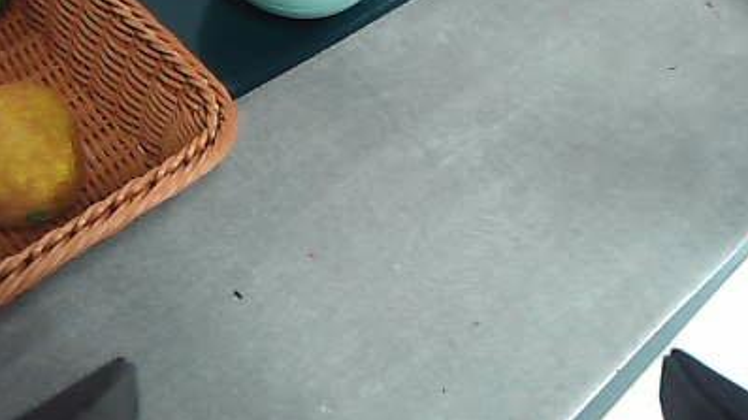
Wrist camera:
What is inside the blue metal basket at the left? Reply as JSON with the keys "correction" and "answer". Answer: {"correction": "The basket is not blue metal; it is orange-brown and woven.", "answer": "a rounded yellow-orange object"}
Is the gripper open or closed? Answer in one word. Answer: Open
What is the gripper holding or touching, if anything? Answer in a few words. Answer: Nothing
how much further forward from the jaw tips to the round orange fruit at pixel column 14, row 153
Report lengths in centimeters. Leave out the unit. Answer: 25.9
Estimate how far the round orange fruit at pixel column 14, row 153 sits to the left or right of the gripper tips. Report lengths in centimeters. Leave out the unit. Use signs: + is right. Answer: -17.5
